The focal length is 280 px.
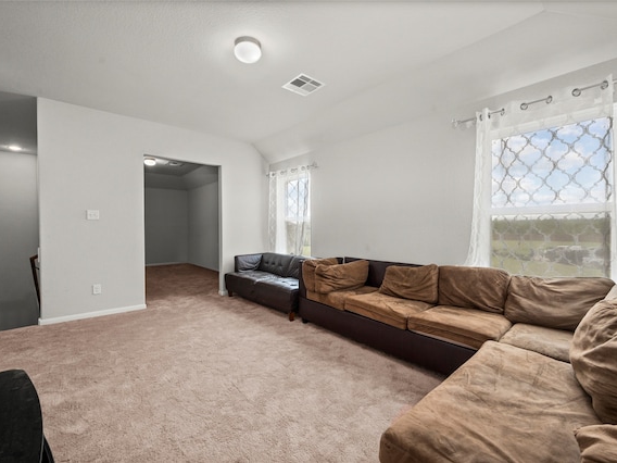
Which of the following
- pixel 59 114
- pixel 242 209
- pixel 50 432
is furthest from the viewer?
pixel 242 209

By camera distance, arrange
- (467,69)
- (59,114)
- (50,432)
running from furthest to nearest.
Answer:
(59,114), (467,69), (50,432)

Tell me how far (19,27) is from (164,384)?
9.91 ft

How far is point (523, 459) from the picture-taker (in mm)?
948

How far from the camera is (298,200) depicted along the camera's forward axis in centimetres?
485

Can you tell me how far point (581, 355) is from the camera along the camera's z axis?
1.40 metres

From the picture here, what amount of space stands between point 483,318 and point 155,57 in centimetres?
369

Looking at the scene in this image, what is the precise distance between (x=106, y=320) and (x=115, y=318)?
3.7 inches

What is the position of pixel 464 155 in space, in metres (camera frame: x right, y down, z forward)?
(1.64, -0.80, 2.97)

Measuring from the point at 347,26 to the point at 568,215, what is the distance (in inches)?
94.5

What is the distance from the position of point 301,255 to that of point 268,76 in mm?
2717

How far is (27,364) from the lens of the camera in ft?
7.57

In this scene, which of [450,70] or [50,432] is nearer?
[50,432]

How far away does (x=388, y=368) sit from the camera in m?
2.34

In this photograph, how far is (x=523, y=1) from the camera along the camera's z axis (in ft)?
6.41

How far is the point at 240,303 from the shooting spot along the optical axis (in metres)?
4.28

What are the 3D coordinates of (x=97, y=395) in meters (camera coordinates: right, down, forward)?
(-1.52, 1.17, 1.92)

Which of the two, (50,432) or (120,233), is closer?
(50,432)

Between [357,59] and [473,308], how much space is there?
8.39ft

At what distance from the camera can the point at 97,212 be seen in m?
3.61

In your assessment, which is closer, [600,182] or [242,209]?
[600,182]

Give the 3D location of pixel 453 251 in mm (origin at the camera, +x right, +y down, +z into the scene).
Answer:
(1563, 217, 3042)

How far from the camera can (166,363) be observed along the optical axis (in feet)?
7.80
